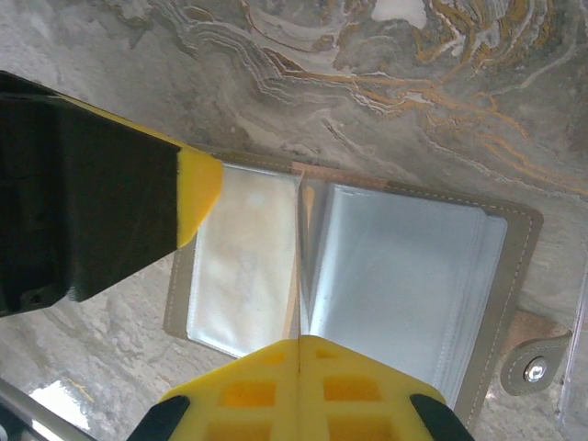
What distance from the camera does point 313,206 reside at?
0.17 meters

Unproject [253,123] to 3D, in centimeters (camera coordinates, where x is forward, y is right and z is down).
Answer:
(17.0, -2.0, -4.6)

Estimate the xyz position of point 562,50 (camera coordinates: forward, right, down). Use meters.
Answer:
(0.126, 0.095, -0.061)

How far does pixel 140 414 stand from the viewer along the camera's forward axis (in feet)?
0.74

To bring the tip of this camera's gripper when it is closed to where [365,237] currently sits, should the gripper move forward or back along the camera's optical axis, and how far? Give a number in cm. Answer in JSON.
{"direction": "forward", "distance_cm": 6.7}

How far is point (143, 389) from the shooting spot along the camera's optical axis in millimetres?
221

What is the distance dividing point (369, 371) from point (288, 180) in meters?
0.11

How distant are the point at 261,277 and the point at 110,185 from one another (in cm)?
8.9

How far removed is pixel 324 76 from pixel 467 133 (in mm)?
64

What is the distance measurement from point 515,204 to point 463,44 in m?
0.07

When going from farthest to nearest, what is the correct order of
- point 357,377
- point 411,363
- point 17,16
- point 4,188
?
point 17,16 > point 411,363 > point 4,188 > point 357,377

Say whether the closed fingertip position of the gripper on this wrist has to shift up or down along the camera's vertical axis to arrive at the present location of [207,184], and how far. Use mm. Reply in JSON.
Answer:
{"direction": "up", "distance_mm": 50}

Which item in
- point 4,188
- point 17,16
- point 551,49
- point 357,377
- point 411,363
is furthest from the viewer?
point 17,16

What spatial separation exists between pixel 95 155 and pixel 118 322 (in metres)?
0.15

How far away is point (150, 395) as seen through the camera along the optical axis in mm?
220

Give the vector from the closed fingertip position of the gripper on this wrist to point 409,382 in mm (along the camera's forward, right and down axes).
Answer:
(-26, 20, -5)

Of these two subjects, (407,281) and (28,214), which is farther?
(407,281)

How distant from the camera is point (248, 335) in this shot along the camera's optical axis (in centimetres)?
18.6

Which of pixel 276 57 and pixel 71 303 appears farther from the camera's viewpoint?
pixel 71 303

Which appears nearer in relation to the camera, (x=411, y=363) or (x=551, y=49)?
(x=551, y=49)

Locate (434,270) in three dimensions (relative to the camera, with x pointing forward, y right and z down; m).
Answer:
(0.152, 0.059, 0.021)

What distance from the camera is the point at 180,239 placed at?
5.01 inches

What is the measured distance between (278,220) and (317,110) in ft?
0.17

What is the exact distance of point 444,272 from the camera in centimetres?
15.1

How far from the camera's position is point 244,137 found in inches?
6.79

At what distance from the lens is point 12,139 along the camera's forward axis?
9.1cm

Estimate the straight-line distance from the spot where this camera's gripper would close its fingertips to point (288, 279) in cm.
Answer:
8.0
